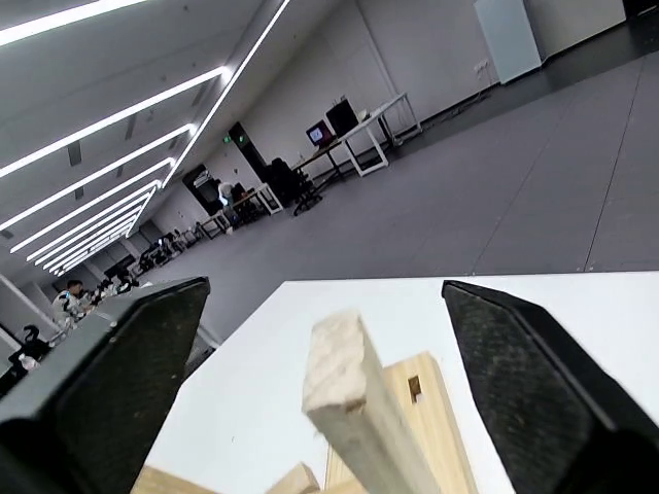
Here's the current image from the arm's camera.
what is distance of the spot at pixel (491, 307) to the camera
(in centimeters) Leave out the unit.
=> 7.4
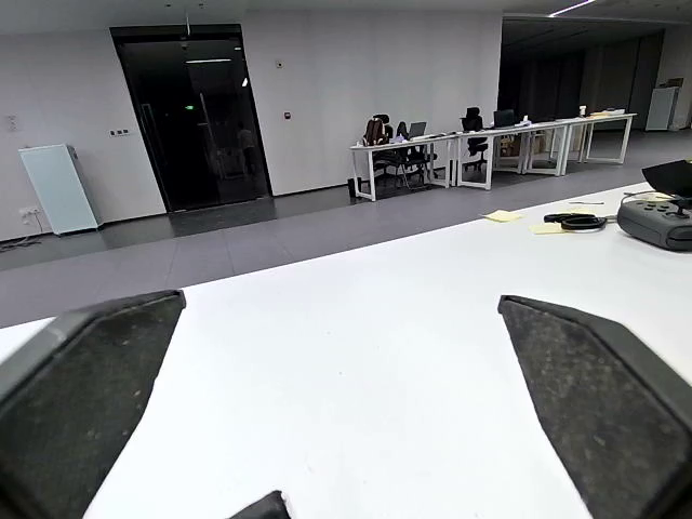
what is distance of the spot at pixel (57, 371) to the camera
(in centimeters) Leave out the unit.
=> 5.6
